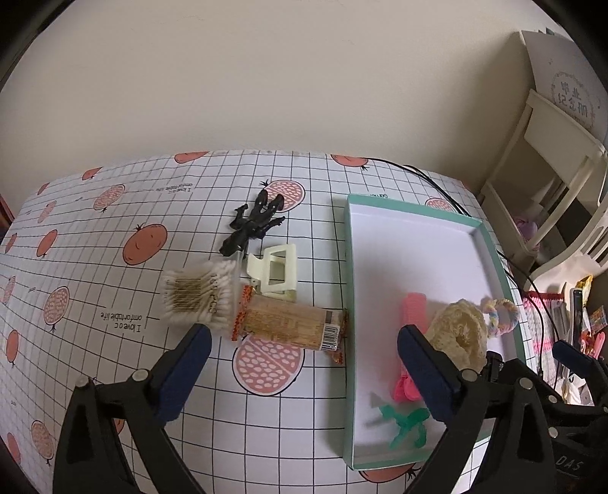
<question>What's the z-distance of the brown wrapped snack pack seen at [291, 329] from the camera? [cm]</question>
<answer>18.4 cm</answer>
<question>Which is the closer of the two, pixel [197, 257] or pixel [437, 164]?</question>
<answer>Pixel [197, 257]</answer>
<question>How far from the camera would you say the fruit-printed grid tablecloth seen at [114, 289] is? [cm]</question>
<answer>21.2 cm</answer>
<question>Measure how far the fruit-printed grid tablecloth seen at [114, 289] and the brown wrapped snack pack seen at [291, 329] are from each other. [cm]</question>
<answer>22.0 cm</answer>
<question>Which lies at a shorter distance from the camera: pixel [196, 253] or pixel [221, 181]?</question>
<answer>Pixel [196, 253]</answer>
